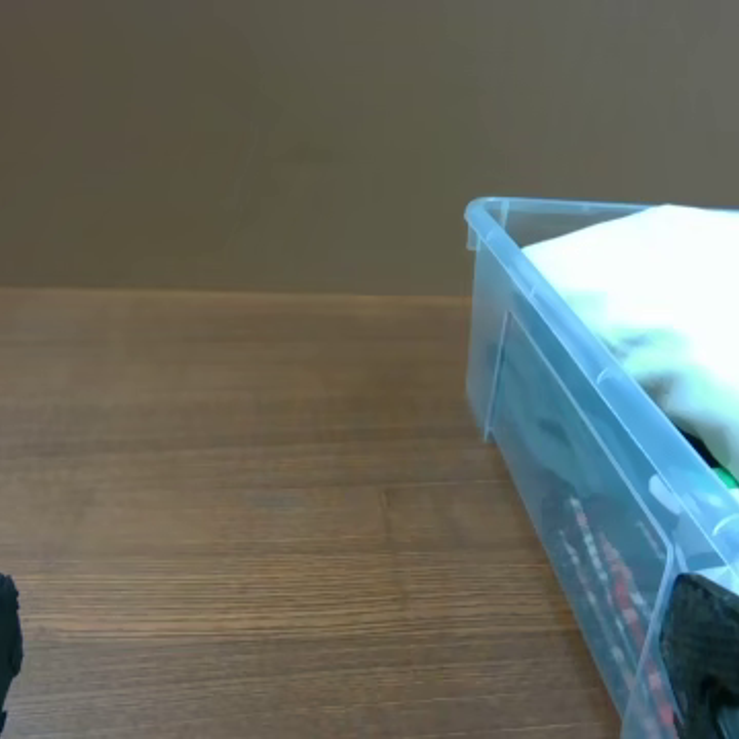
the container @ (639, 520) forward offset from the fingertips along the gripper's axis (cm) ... 11
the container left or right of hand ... right
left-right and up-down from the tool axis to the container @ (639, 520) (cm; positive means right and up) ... (10, -7)
